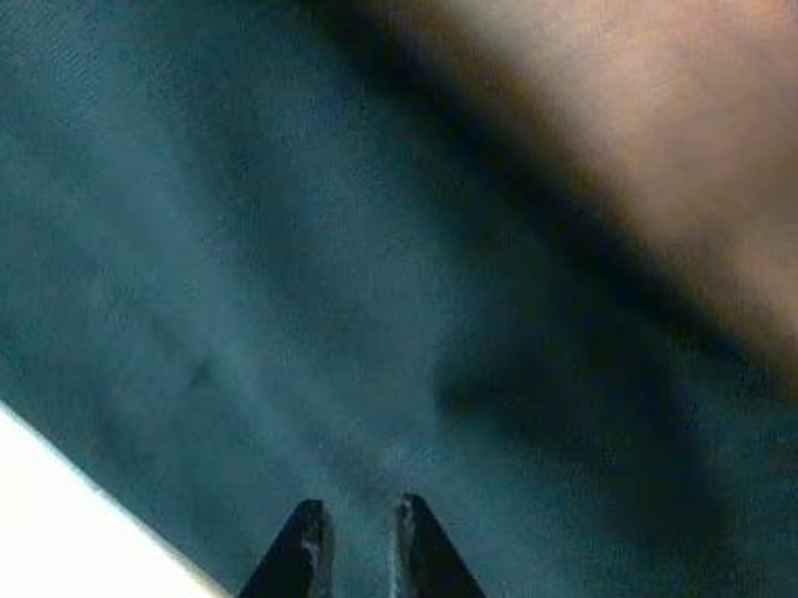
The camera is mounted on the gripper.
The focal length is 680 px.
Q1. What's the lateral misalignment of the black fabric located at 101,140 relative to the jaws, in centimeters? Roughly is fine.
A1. left: 6

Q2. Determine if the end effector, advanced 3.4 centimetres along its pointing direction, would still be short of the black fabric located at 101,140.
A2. Yes.

